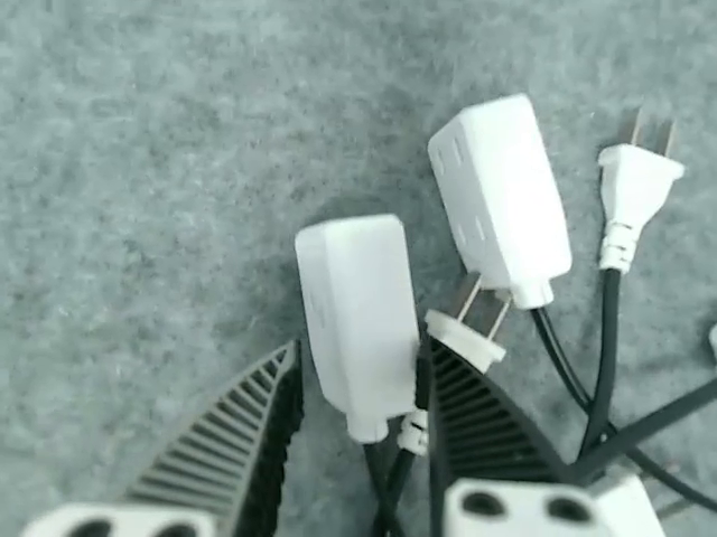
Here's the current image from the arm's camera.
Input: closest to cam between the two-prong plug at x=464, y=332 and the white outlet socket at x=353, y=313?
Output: The white outlet socket.
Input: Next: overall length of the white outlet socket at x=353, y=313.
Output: 5.6 centimetres end to end.
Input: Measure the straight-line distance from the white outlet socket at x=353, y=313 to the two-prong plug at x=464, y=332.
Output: Approximately 3.9 centimetres.
